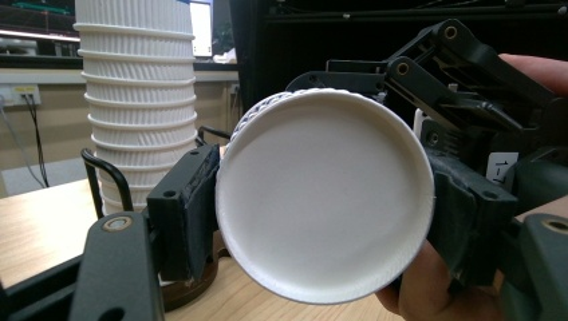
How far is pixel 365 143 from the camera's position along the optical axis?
8.5 cm

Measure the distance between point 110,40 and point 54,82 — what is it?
137.2 cm

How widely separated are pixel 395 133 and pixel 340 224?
31 millimetres

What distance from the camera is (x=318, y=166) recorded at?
85mm

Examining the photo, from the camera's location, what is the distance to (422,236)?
0.08 m

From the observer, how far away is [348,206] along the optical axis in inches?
3.37

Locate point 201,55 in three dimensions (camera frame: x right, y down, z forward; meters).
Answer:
(-0.599, -0.766, 2.106)

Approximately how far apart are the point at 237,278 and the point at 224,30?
2244 millimetres

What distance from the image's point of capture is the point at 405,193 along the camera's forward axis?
8.5cm

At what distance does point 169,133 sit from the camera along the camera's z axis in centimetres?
21.4

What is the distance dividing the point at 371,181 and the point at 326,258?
27 millimetres

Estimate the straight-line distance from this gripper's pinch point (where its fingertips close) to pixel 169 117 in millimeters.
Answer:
140

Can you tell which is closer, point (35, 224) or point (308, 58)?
point (35, 224)

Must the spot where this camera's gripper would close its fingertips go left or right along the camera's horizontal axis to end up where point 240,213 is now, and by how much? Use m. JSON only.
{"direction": "left", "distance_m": 0.023}

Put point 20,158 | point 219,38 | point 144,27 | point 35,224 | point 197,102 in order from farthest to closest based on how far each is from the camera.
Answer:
1. point 219,38
2. point 197,102
3. point 20,158
4. point 35,224
5. point 144,27

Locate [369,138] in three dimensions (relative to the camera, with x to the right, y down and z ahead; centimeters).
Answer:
(2.5, -0.7, 8.5)

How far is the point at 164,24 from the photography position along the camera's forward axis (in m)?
0.19

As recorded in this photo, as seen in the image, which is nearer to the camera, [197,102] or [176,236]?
[176,236]

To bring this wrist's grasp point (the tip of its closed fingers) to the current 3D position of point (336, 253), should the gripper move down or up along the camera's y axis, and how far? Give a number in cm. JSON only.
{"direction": "down", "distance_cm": 2.5}

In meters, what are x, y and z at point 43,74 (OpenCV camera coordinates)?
(-0.985, -0.355, 1.180)

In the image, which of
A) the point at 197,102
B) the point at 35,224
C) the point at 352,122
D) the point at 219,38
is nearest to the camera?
the point at 352,122

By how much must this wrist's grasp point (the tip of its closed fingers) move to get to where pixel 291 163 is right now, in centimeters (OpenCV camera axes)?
(-0.8, -0.1, -2.6)

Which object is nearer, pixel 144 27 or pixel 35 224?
pixel 144 27

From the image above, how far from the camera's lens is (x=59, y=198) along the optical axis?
395 millimetres

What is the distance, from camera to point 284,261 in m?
0.09

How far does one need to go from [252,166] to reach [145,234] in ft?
0.11
